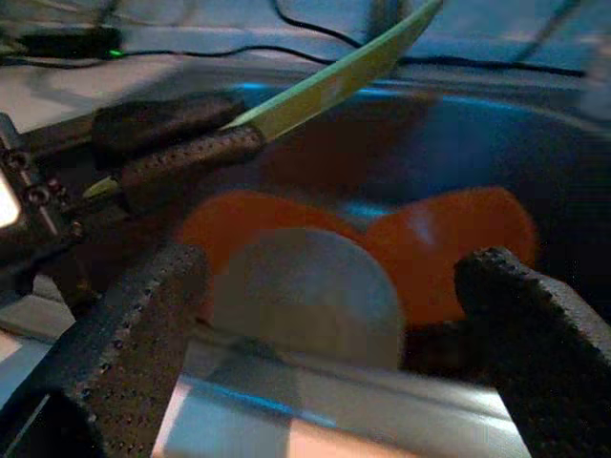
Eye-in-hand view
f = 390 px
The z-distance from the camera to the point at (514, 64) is 439 mm.
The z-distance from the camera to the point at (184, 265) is 87 mm.
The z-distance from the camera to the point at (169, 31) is 558 mm.
